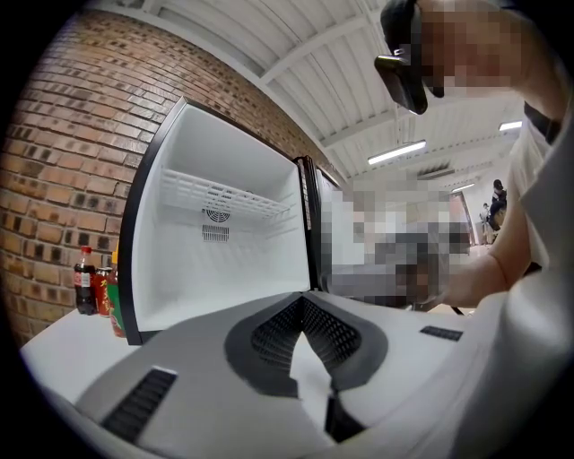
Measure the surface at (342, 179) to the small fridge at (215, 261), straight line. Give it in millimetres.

2896 millimetres.

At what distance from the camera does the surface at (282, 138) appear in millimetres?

1102 millimetres.

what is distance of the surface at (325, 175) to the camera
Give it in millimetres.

532 millimetres.

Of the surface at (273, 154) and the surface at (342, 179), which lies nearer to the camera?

The surface at (273, 154).

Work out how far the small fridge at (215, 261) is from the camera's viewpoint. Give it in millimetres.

365 millimetres.

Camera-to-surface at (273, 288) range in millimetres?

438 millimetres.

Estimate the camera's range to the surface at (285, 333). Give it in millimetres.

80 millimetres.

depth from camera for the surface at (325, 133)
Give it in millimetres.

2045 millimetres.

